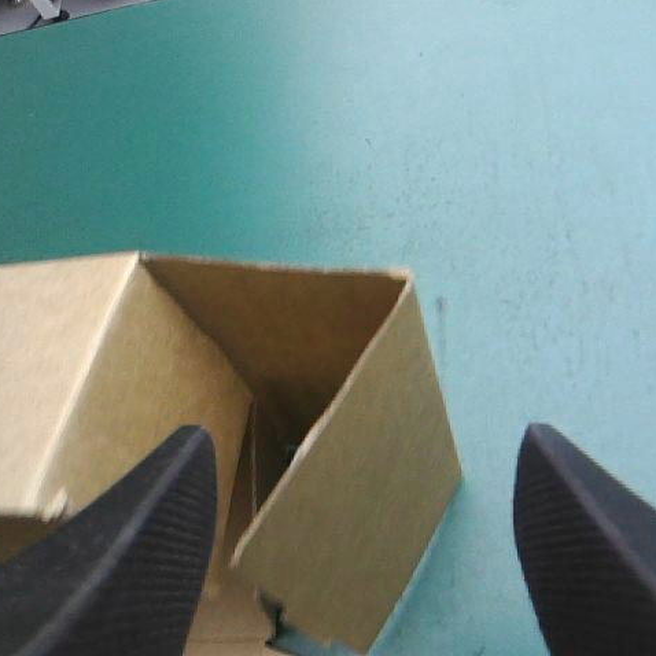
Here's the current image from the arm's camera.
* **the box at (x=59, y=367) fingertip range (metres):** 0.16
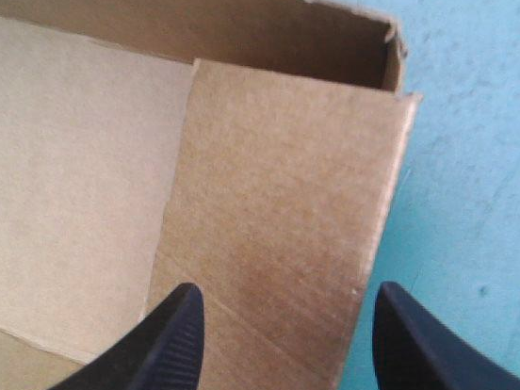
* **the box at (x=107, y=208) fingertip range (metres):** 0.17
